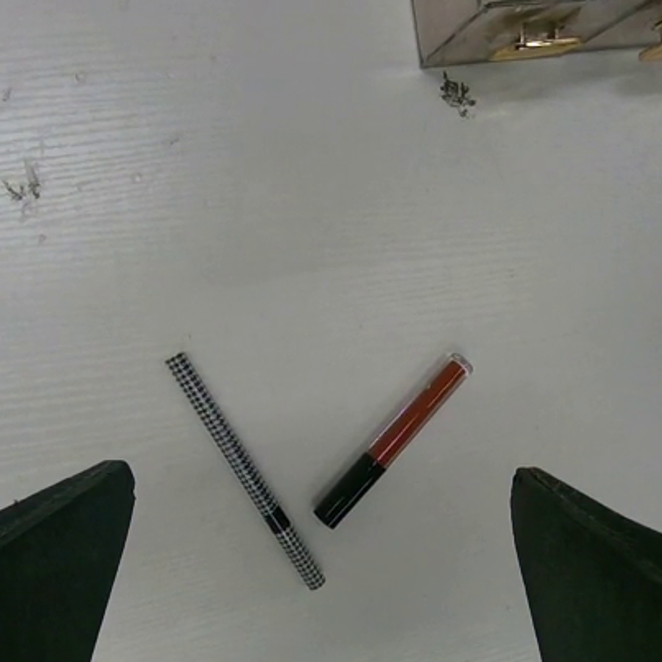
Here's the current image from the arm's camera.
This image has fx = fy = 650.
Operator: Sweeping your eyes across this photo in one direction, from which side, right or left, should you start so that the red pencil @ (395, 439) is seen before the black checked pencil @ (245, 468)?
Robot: Right.
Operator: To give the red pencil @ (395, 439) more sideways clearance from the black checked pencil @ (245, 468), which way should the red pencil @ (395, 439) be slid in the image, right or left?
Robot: Right.
